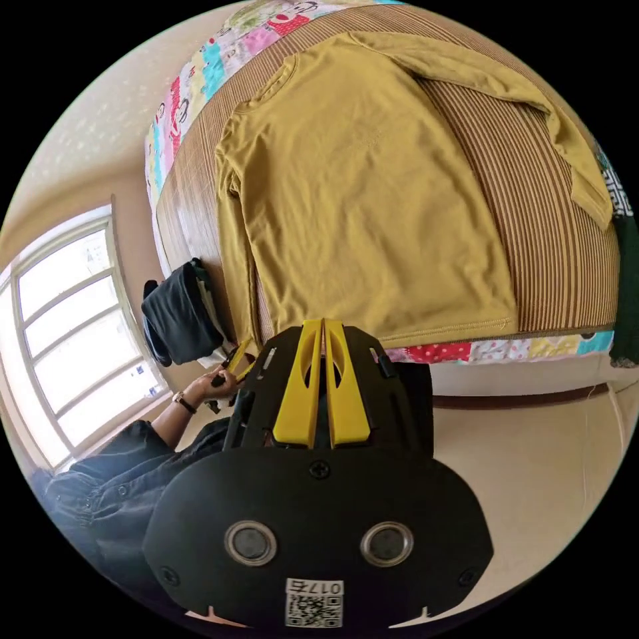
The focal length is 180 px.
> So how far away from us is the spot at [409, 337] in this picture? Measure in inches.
10.2 inches.
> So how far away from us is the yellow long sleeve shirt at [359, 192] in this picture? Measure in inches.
8.5 inches.
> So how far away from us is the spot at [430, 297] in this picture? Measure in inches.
8.8 inches.
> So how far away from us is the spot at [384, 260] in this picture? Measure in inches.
9.4 inches.
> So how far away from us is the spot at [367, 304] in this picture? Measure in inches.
10.9 inches.
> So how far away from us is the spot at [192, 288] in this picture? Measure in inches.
18.0 inches.
